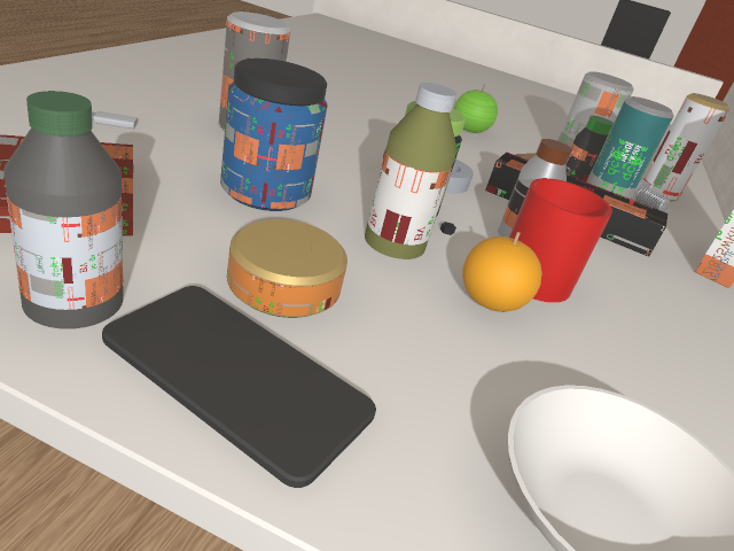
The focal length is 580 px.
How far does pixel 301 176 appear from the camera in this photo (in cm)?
51.3

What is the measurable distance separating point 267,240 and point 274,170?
104 millimetres

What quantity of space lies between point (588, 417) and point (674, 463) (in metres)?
0.053

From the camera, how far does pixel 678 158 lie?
75.3 centimetres

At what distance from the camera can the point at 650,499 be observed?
33.3 cm

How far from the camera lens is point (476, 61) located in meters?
1.276

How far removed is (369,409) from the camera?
13.32 inches

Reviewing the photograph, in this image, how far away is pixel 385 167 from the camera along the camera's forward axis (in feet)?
1.562

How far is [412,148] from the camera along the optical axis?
452 millimetres

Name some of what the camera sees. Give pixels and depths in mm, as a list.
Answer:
- bottle (65, 216): 309 mm
- jar (272, 133): 478 mm
- can (685, 145): 743 mm
- phone (243, 382): 334 mm

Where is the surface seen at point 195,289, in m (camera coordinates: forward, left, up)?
(0.395, 0.117, -0.010)

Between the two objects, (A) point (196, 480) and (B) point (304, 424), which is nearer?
(A) point (196, 480)

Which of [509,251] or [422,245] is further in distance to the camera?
[422,245]

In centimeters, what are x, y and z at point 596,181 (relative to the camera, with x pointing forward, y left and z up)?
(66.2, -26.3, 10.7)

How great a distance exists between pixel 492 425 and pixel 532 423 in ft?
0.103

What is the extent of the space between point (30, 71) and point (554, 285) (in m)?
0.631

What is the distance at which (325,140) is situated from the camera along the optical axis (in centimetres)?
69.7

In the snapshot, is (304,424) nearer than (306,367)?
Yes
